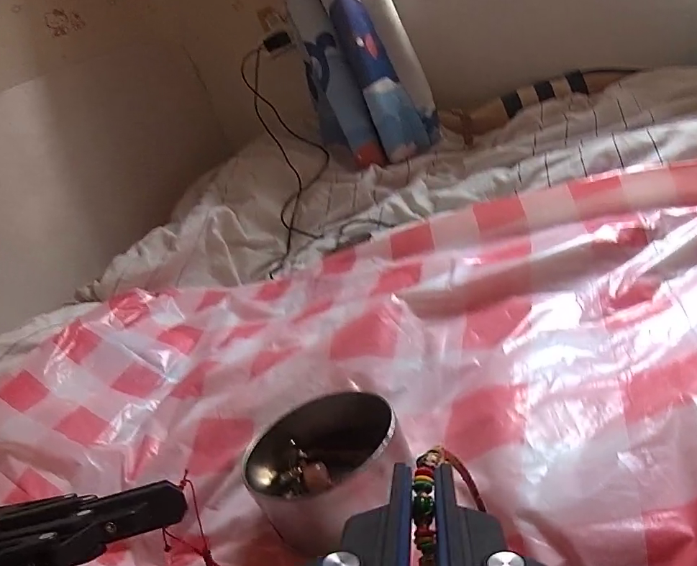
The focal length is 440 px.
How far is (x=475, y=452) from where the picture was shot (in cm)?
23.1

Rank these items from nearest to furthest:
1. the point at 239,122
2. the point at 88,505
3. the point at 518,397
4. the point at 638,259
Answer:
1. the point at 88,505
2. the point at 518,397
3. the point at 638,259
4. the point at 239,122

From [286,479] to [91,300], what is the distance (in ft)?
2.04

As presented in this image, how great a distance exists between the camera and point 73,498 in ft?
0.61

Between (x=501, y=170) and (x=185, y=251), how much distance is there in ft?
1.79

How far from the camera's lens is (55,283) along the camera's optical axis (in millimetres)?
766

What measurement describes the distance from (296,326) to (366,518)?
39.7 cm

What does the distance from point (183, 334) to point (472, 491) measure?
50.9cm

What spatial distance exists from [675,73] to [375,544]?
98.0 cm

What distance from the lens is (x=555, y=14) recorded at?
78.4cm

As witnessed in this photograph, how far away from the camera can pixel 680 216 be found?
13.26 inches

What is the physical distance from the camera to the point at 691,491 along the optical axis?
12.8 centimetres

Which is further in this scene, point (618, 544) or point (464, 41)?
point (464, 41)

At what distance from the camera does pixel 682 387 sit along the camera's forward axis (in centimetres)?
18.0

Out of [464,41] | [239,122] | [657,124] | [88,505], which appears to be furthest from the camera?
[239,122]

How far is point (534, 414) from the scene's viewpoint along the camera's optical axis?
0.754 ft

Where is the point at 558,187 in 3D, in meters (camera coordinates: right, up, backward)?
(0.226, 0.115, -0.446)

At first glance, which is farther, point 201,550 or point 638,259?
point 638,259

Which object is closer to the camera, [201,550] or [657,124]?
[201,550]

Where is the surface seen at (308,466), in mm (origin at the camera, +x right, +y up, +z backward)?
(-28, -117, -270)

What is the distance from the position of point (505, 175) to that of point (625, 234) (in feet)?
1.05

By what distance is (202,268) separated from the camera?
77.3cm

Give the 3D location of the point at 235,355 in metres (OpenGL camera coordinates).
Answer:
(-0.128, -0.077, -0.484)
